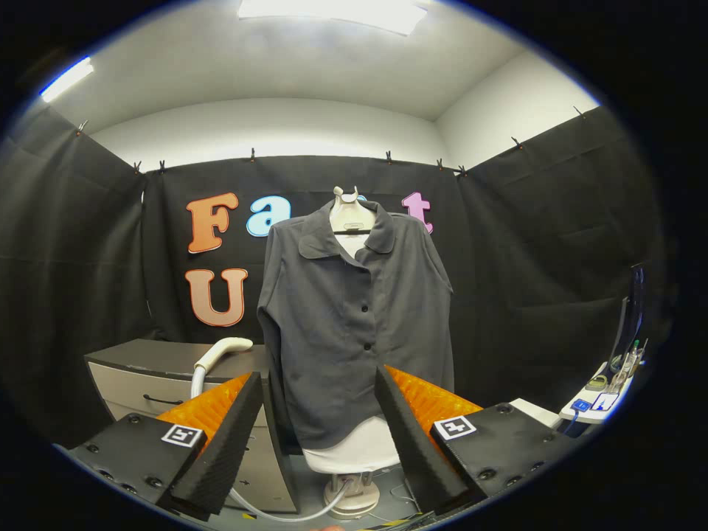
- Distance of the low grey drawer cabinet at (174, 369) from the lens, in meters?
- Maybe 0.411 meters.
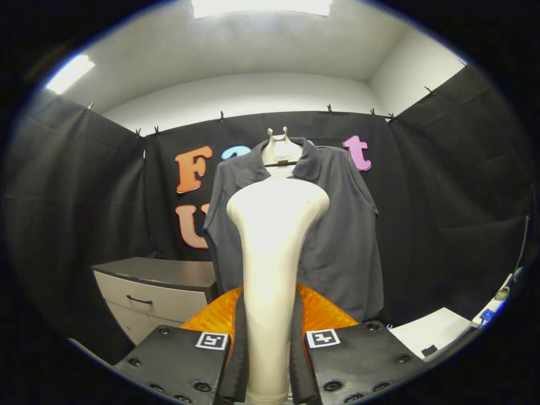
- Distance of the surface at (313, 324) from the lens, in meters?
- Maybe 0.075 meters.
